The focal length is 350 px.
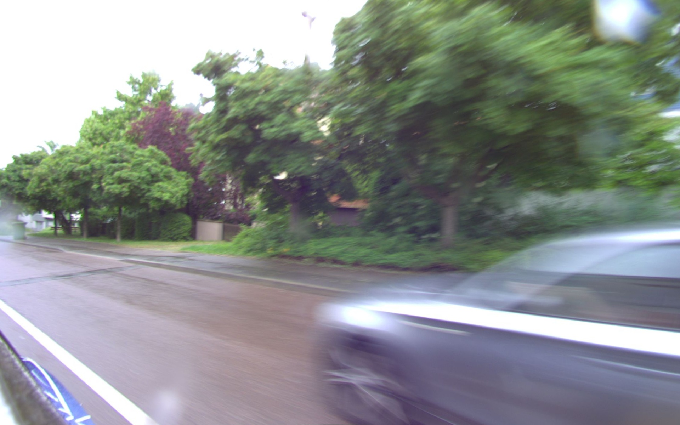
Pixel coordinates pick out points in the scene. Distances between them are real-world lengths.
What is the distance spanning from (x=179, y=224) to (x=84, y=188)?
5071 millimetres

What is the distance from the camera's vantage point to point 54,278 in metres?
9.04

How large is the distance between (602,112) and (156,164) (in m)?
19.1

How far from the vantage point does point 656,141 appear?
796 centimetres

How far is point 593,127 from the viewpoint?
20.0 feet

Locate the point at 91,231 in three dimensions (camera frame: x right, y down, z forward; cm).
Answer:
(-1923, 154, 2790)

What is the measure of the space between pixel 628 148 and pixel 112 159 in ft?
66.5

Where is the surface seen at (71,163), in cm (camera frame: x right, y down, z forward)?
(-1324, -236, 1775)

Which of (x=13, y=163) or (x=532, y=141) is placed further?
(x=13, y=163)

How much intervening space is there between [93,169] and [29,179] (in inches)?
265

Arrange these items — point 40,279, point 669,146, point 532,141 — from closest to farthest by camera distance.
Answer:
point 532,141, point 669,146, point 40,279

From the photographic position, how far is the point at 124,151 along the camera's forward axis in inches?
759

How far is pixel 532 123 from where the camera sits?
555cm

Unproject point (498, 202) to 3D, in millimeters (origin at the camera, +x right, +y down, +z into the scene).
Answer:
(4850, -252, 10484)

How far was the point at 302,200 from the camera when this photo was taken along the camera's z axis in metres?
12.0

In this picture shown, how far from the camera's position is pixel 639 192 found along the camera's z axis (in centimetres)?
811

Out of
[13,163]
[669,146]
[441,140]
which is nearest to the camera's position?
[441,140]

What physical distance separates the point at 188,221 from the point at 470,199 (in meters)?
16.0

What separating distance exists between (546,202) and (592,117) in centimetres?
406

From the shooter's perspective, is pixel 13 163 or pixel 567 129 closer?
pixel 567 129

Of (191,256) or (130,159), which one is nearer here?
(191,256)

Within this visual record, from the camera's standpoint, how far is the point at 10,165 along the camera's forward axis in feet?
77.3

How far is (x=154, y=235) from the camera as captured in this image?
19547mm
